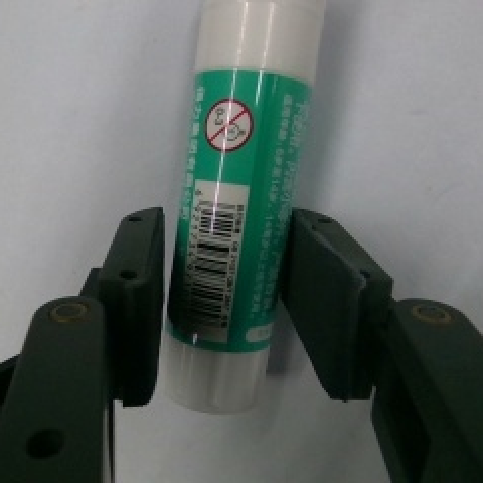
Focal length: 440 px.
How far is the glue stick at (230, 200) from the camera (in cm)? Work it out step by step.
Actual size ~ 2.1 cm
Endpoints: (184, 194), (290, 209)
Size in pixels = sqrt((290 - 184)**2 + (209 - 194)**2) = 107 px
Distance from the camera = focal length * actual size / size in pixels = 440 * 2.1 / 107 = 8.6 cm
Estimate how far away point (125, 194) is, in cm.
12.3
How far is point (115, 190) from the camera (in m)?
0.12
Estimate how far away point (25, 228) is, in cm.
13.5
